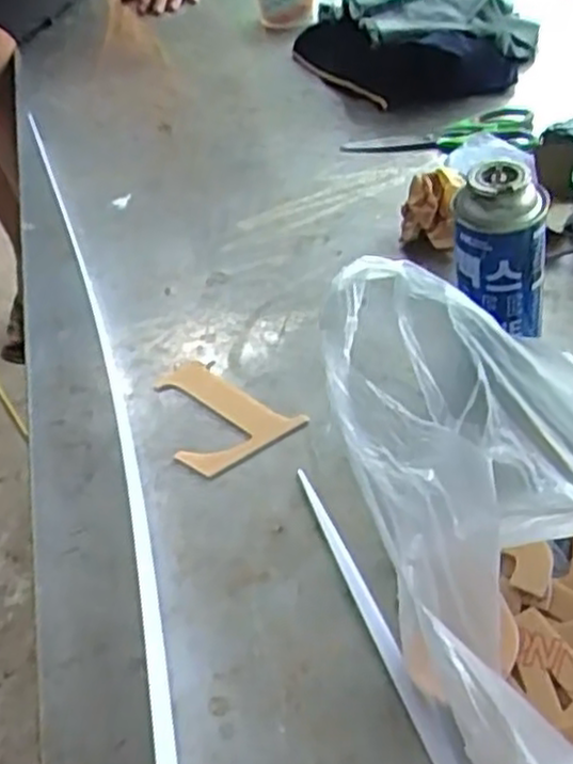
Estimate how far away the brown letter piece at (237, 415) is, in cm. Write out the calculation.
Endpoints: (160, 378), (281, 439)
Real span ~ 10.9 cm
Span in the image = sqrt((281 - 160)**2 + (439 - 378)**2) = 136 px
Focal length ~ 790 px
Distance = focal length * real span / span in the image = 790 * 10.9 / 136 = 63.3 cm
